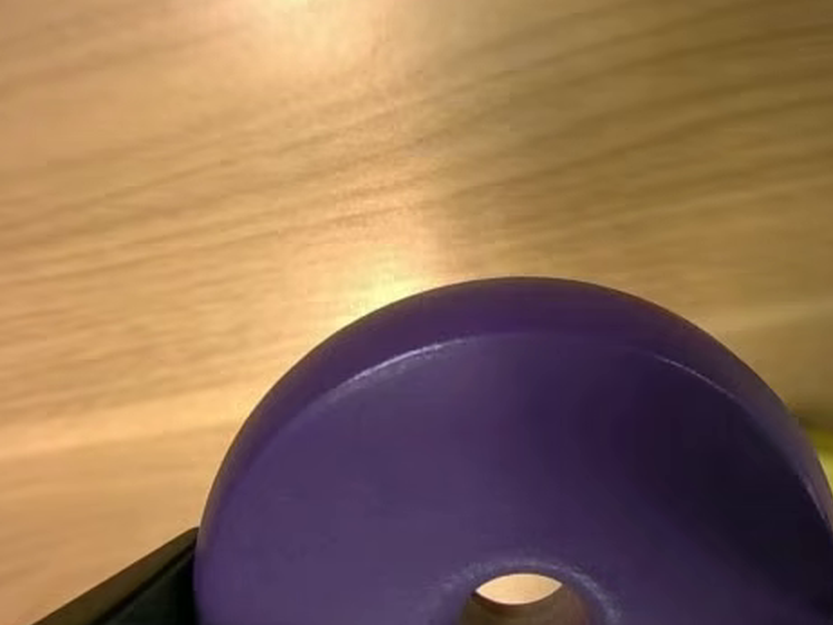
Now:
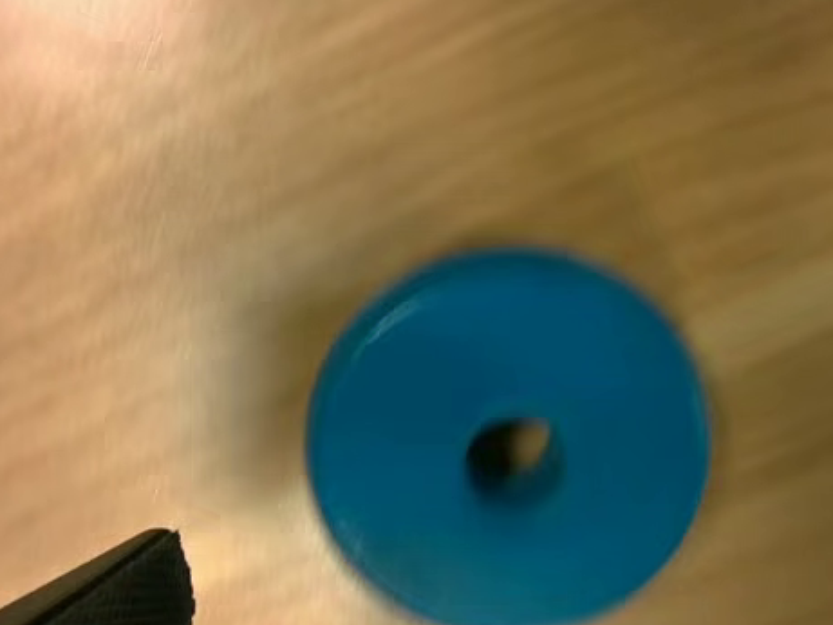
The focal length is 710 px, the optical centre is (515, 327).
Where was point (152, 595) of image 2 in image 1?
on the gripper
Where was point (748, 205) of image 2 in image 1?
out of view
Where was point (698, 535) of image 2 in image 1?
out of view
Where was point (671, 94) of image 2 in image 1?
out of view
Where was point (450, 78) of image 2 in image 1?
out of view
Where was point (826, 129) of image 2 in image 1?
out of view
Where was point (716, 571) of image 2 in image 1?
out of view
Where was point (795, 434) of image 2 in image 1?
out of view
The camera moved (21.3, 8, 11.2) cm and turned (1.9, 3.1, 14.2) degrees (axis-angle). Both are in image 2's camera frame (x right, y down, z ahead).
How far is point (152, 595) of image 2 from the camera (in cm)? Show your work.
Match in image 1: it moves with the camera, so can't triangulate
Estimated depth ≈ 7.3 cm
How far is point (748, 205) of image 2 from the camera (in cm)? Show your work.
Match in image 1: out of view, so can't triangulate
Estimated depth ≈ 12.7 cm
